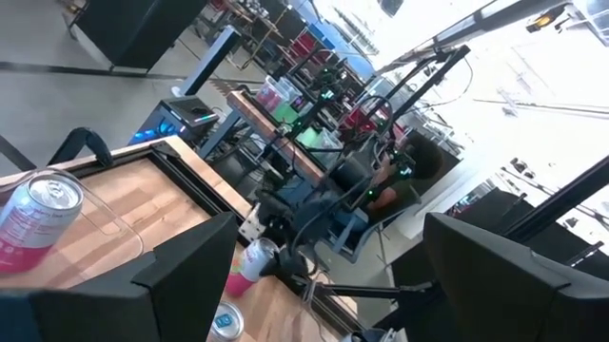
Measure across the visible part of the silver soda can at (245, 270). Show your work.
True size: about 13.7 cm
Endpoints: (230, 295), (266, 238)
Apparent size = sqrt((266 - 230)^2 + (295 - 238)^2) = 67 px
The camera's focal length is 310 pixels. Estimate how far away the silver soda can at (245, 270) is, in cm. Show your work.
Depth = focal length * true size / apparent size = 310 * 13.7 / 67 = 63.4 cm
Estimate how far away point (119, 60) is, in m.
2.666
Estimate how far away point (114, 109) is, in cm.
231.9
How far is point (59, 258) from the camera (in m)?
0.431
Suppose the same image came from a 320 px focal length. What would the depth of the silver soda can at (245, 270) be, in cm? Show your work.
Depth = focal length * true size / apparent size = 320 * 13.7 / 67 = 65.4 cm
